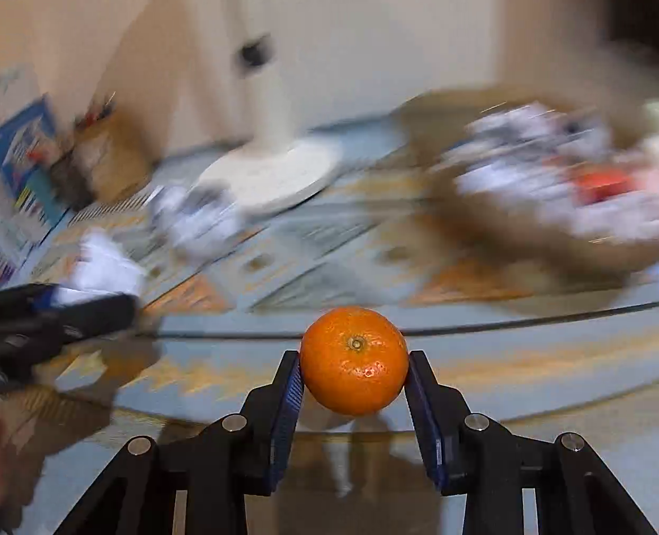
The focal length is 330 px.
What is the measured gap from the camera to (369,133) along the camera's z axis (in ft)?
1.062

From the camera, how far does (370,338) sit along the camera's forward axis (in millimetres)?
104

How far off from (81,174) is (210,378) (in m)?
0.454

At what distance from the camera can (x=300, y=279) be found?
188 millimetres

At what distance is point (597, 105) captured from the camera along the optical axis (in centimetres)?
32.9

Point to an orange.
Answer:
(354, 360)

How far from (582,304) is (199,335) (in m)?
0.217

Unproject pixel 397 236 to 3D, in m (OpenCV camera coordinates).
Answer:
(0.042, -0.019, 0.202)

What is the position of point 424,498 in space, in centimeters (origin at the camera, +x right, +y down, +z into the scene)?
(3.4, 8.8, 9.7)

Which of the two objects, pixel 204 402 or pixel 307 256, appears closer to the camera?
pixel 204 402

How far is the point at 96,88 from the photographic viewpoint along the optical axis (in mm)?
350

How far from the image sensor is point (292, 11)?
300 mm

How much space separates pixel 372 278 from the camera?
18.0cm

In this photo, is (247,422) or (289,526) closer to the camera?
(247,422)

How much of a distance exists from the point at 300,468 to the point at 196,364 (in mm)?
78

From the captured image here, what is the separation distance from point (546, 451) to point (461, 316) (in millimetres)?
96

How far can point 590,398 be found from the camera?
105 millimetres

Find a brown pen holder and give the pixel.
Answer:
(109,156)

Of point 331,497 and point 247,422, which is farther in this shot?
point 331,497
